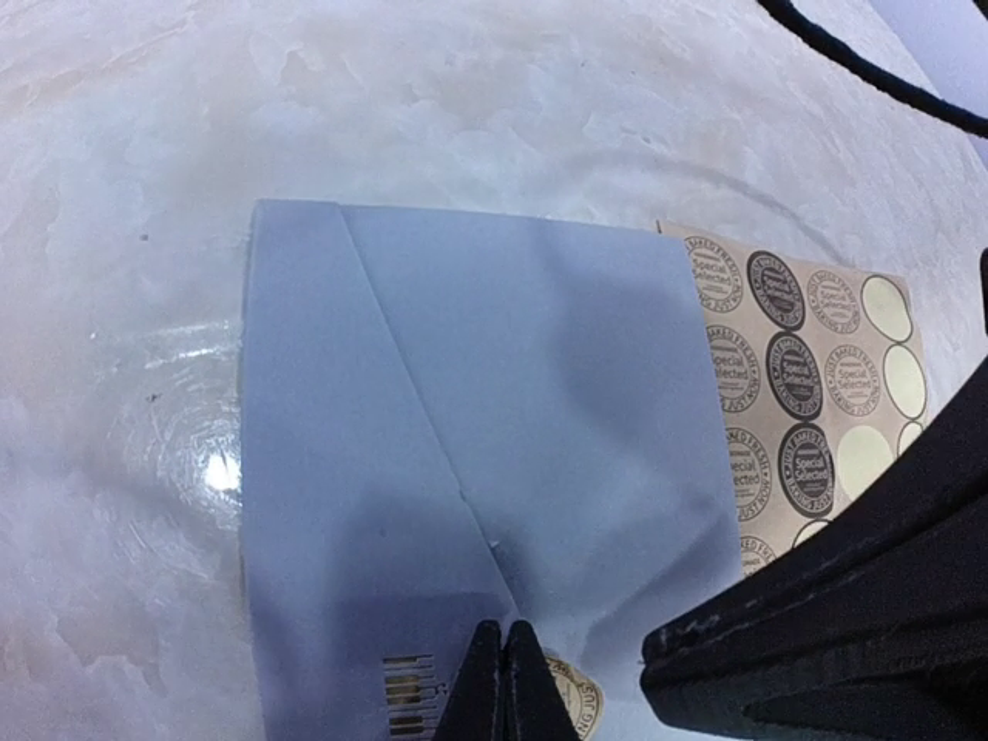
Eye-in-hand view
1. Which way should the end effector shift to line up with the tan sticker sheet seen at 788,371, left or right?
right
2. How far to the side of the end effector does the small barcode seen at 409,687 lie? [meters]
left 0.017 m
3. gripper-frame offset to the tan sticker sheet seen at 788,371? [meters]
right 0.084 m, up 0.024 m and forward 0.066 m
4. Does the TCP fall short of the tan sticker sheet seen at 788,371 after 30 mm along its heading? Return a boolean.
true
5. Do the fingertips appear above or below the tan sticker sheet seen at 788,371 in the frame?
below
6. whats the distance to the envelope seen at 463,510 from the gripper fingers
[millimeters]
~27 mm
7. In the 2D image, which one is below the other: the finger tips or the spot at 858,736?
the spot at 858,736
